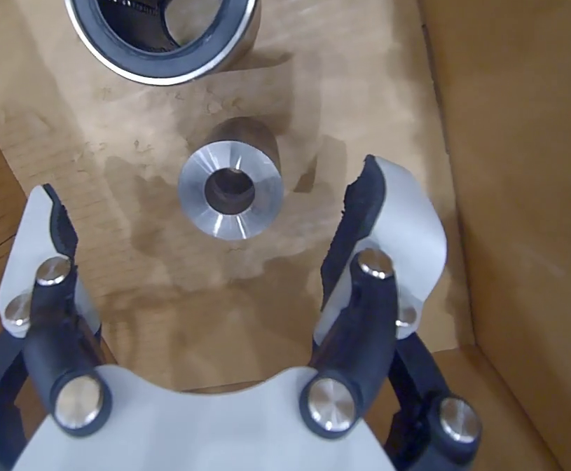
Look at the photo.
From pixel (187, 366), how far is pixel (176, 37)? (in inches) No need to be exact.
8 in.
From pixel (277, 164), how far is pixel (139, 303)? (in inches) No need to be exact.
5 in.
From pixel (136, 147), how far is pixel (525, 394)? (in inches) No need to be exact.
8 in.
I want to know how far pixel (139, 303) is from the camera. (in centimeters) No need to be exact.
20 cm.
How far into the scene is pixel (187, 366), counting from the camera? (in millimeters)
219 mm.
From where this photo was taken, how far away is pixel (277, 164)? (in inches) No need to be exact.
5 in.
